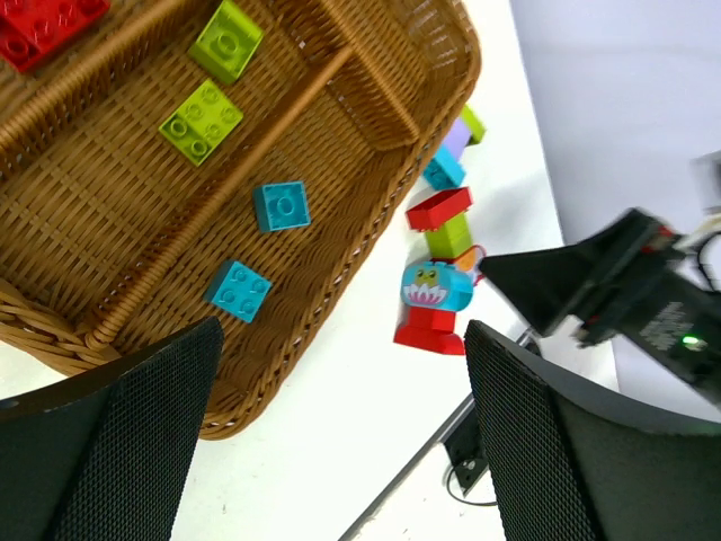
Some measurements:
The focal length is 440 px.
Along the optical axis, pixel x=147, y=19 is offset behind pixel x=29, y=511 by 157 mm.
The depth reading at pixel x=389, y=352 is 426 mm.
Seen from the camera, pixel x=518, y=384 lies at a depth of 100 mm.
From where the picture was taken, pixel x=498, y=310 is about 537 mm away.
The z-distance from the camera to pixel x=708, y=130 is 490 mm.
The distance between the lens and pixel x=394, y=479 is 439 mm.
